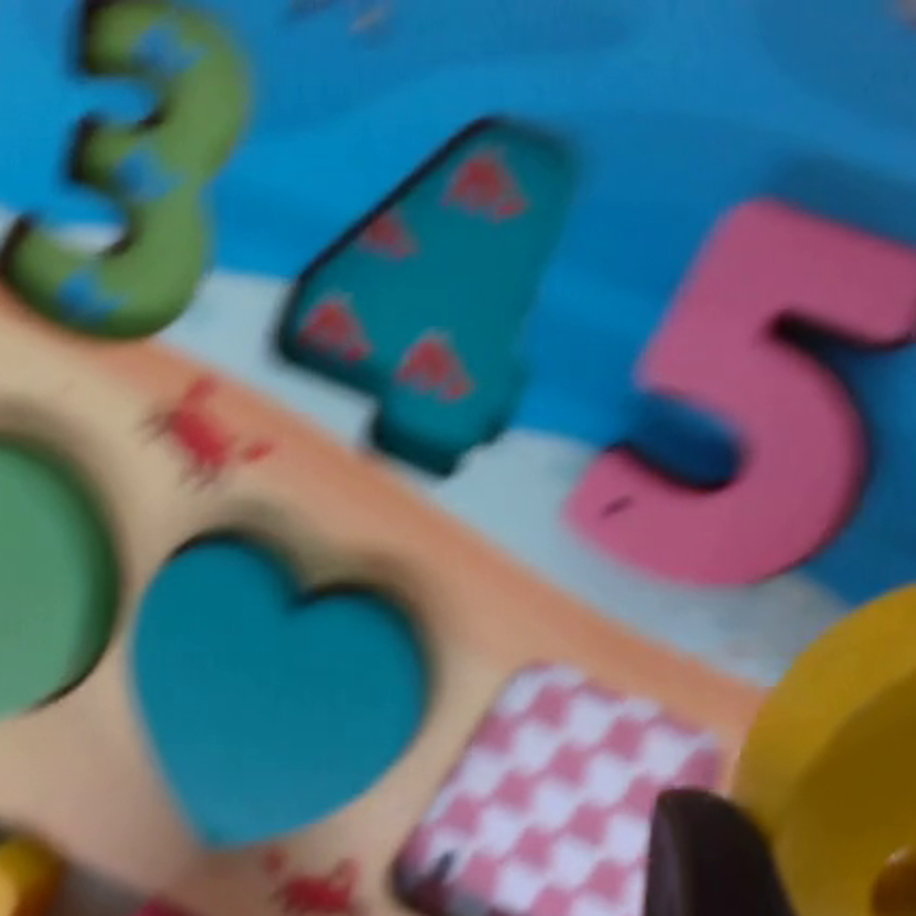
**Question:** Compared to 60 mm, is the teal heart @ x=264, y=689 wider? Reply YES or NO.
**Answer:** NO.

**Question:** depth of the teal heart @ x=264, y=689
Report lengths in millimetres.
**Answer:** 142 mm.

